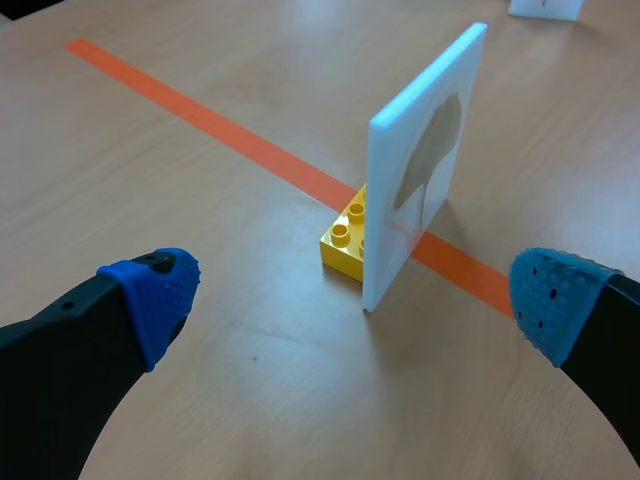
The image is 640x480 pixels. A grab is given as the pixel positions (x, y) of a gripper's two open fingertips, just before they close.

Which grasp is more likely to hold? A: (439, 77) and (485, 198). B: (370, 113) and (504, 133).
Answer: B

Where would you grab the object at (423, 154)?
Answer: [[338, 194], [498, 90]]

